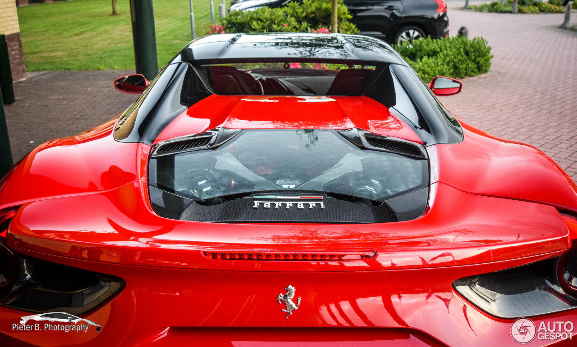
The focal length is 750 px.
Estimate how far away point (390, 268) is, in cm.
195.4
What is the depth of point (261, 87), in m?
3.569
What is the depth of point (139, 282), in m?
1.986
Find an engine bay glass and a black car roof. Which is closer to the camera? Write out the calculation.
Engine bay glass: pixel (287, 168), depth ≈ 252.4 cm
Black car roof: pixel (288, 48), depth ≈ 326.3 cm
Comparison: 252.4 < 326.3
Closer to the camera: engine bay glass
